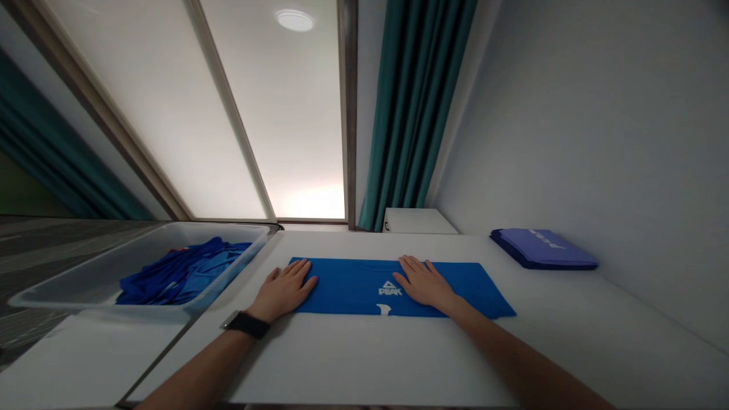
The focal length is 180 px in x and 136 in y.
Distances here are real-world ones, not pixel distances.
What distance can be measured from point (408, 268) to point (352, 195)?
1.206m

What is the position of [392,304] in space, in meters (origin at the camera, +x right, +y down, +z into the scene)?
(0.056, 0.265, 0.358)

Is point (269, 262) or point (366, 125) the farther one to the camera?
point (366, 125)

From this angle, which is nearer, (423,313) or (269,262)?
(423,313)

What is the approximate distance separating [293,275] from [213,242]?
316 mm

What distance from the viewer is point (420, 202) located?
142.7 cm

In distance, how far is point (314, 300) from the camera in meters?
0.354

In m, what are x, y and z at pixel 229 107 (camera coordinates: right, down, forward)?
(-0.908, -0.877, 1.246)

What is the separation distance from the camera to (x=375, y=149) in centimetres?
122.0

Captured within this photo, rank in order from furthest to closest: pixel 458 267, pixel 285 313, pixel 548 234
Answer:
pixel 548 234 → pixel 458 267 → pixel 285 313

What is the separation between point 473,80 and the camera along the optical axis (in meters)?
1.071

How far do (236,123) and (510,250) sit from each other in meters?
1.827

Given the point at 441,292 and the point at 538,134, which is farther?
the point at 538,134

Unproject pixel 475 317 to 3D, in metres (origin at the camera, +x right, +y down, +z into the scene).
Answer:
(0.190, 0.257, 0.303)

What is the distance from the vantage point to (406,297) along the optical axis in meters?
0.372

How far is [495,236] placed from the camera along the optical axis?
603 millimetres

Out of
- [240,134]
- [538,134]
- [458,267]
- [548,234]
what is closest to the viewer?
[458,267]

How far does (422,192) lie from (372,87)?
3.002 ft

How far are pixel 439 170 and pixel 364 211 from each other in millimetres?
780

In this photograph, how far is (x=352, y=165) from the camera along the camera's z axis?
1.438 meters

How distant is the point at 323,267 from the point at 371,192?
3.504 feet

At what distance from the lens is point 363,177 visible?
1.428 m

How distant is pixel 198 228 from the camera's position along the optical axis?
0.575m
